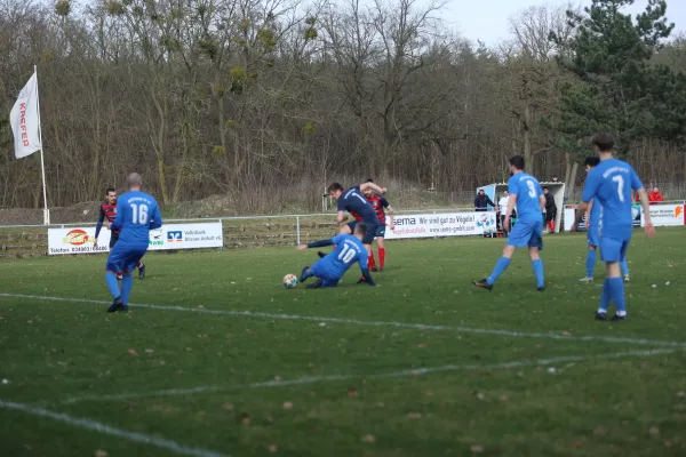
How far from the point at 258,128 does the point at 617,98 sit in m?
20.7

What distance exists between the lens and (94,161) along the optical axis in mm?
55000

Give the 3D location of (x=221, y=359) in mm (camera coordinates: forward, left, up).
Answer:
(8039, 1076, -1157)

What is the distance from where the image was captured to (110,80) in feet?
178

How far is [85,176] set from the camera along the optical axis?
5594 cm

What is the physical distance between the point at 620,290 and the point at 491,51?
61674 mm

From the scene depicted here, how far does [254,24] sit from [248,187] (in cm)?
1074

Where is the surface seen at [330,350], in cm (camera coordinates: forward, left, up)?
(834, 11, -112)

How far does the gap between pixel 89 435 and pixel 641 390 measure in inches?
142

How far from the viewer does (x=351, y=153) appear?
217 ft

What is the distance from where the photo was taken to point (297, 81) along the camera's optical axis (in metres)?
54.7

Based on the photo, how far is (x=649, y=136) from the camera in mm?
50188

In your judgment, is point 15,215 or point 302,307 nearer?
point 302,307

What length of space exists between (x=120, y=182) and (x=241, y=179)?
13.1 meters

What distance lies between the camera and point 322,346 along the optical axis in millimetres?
8578

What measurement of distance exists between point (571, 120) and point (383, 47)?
16.5 meters

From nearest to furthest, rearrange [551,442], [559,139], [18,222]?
[551,442]
[18,222]
[559,139]

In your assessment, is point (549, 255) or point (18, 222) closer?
point (549, 255)

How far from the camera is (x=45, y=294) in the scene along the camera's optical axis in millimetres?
15938

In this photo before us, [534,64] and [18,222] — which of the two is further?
[534,64]

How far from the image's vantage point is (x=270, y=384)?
682 centimetres

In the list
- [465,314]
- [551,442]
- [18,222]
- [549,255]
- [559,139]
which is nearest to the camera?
[551,442]

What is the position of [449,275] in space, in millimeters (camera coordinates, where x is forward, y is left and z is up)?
(16875, -1983, -880)
